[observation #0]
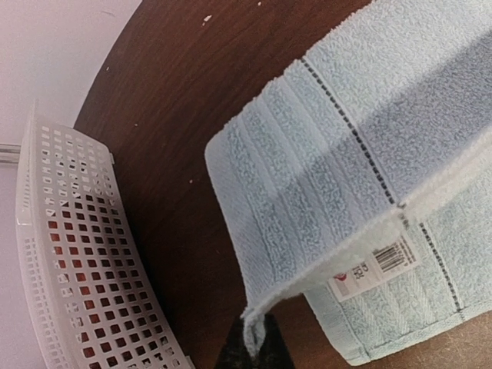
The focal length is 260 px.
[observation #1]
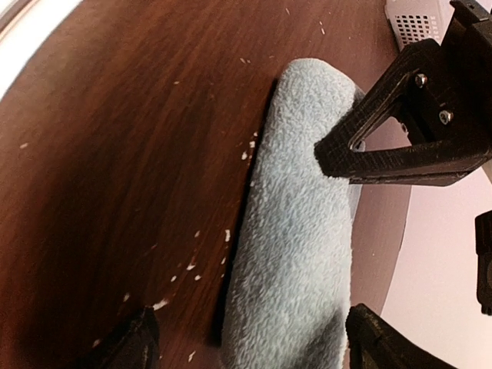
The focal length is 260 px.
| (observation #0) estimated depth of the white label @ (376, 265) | 11.4 cm |
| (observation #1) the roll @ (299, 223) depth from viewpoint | 10.7 cm |
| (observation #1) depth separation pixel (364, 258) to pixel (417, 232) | 25.0 cm |
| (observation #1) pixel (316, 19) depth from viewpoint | 17.8 cm |
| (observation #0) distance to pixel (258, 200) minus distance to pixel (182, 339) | -4.5 cm |
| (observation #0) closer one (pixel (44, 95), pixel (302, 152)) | pixel (302, 152) |
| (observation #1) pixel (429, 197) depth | 57.6 cm |
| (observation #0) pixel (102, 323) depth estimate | 14.2 cm |
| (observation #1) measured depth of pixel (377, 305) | 45.4 cm |
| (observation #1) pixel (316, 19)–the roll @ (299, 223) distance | 16.9 cm |
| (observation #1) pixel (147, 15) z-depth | 8.3 cm |
